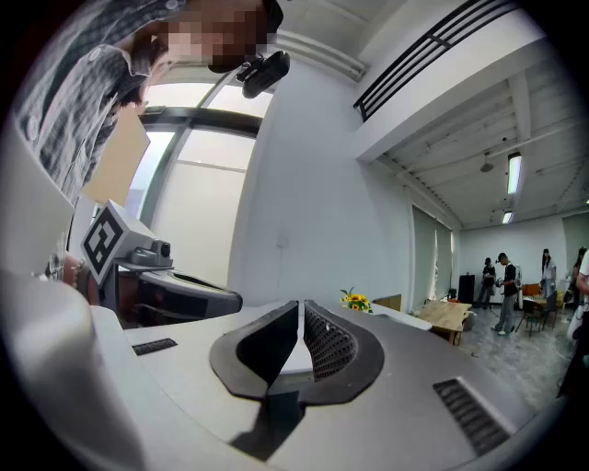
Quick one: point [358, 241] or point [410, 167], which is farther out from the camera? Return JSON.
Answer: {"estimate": "point [410, 167]"}
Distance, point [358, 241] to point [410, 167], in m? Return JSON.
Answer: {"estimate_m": 1.64}
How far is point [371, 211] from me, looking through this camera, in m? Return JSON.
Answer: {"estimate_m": 1.52}
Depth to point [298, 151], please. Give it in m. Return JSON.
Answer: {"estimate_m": 1.27}
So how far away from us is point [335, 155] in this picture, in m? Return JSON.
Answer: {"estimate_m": 1.44}
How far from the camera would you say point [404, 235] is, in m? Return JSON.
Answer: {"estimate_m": 1.75}
